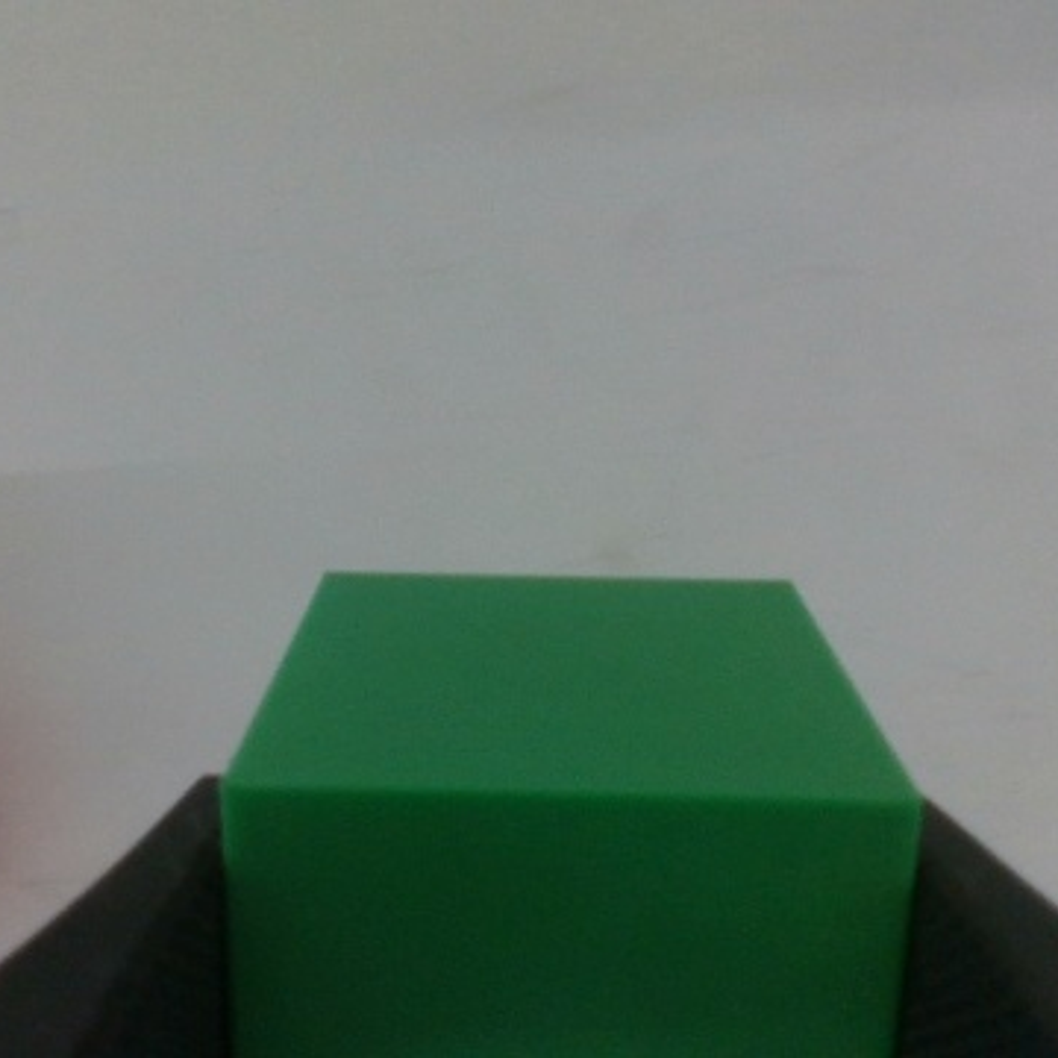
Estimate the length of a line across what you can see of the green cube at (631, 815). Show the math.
Real span ≈ 5.4 cm
Edge pixels: (224, 815), (918, 815)
Apparent span = 918 − 224 = 694 px
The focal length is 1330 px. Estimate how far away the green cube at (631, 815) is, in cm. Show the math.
Distance = focal length × real span / apparent span = 1330 × 5.4 / 694 = 10.3 cm
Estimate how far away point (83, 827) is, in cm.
27.6
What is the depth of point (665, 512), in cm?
26.7
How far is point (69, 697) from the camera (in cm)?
27.3
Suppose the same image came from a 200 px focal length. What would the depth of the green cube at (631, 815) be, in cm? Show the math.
Distance = focal length × real span / apparent span = 200 × 5.4 / 694 = 1.6 cm
